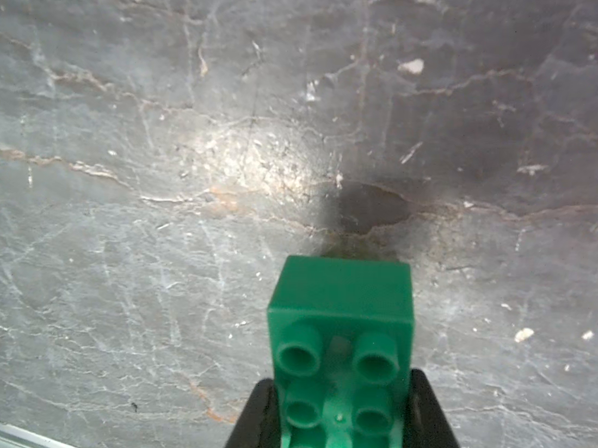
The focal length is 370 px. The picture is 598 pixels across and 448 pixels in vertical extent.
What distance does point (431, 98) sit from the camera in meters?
0.088

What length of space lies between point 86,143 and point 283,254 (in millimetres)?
68

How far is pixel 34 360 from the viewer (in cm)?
17.6

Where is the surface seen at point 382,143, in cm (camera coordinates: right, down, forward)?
(2.3, -2.1, 9.6)

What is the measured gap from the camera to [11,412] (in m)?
0.201

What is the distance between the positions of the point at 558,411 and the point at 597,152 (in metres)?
0.091

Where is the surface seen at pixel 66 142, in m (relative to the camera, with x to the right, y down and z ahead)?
(-0.070, -0.024, 0.118)

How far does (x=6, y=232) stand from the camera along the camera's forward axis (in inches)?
5.60

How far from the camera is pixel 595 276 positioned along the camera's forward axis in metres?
0.100

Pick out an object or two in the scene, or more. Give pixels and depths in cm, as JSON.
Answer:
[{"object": "dark green brick", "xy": [343, 291], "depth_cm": 8.8}]

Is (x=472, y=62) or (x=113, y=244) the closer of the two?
(x=472, y=62)

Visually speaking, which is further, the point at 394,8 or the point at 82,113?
the point at 82,113

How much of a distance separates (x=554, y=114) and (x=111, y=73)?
11.7cm

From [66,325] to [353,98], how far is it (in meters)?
0.144

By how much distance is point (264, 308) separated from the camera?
0.133 m

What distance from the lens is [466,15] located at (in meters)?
0.078

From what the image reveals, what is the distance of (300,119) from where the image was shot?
0.322 ft

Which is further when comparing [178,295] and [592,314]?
[178,295]
